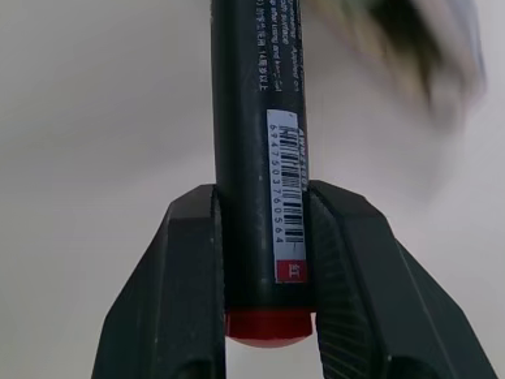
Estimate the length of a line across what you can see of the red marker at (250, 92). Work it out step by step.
Physical span ≈ 1.7 cm
Endpoints: (213, 94), (304, 90)
Apparent span = √((304 − 213)² + (94 − 90)²) = 91 px
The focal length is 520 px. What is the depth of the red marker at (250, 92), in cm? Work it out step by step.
Distance from the camera = focal length × physical span ÷ apparent span = 520 × 1.7 ÷ 91 = 9.7 cm
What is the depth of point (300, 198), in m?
0.088
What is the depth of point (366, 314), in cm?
6.2
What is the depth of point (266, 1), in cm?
9.5
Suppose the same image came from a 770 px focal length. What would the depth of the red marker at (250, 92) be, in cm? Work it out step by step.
Distance from the camera = focal length × physical span ÷ apparent span = 770 × 1.7 ÷ 91 = 14.4 cm
